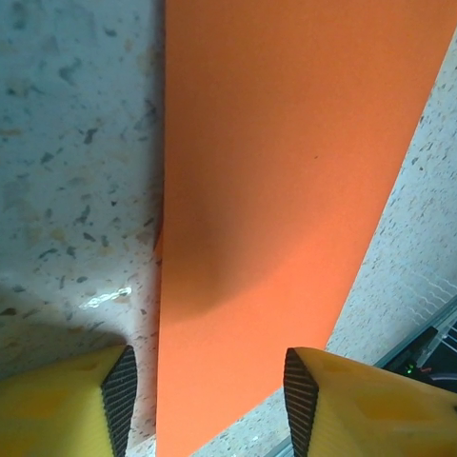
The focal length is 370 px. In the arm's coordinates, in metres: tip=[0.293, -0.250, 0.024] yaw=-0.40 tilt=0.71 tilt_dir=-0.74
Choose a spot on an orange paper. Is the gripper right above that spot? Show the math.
Orange paper: at (296, 97)
Where the gripper would land: (178, 329)
Gap right in the picture ≈ 0.034 m
Gap up in the picture ≈ 0.056 m
Picture right, in the arm's axes = (cos(yaw), sin(yaw)) = (cos(-0.40), sin(-0.40)) = (0.921, -0.389)
Picture up, in the arm's axes = (-sin(yaw), cos(yaw)) = (0.389, 0.921)
Move = gap right · picture right + gap up · picture up = 0.034 · (0.921, -0.389) + 0.056 · (0.389, 0.921) = (0.053, 0.038) m
Goal = tip + move = (0.293, -0.250) + (0.053, 0.038) = (0.346, -0.212) m
Length of the move = √(0.053² + 0.038²) = 0.065 m
Lined up (within 0.02 m)? 0.065 ≥ 0.02, so no
